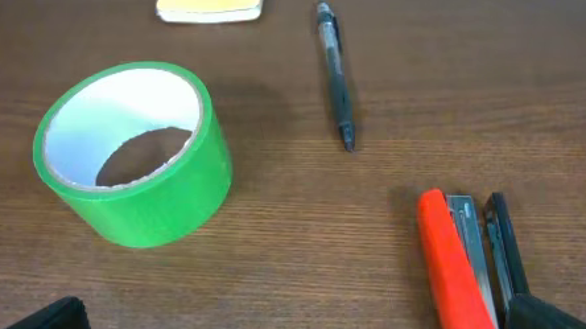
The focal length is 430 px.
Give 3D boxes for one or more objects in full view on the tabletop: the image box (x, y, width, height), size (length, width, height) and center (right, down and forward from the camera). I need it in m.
1. green tape roll: [33, 62, 199, 185]; [0.087, 0.085, 0.052]; [-0.080, -0.004, 0.231] m

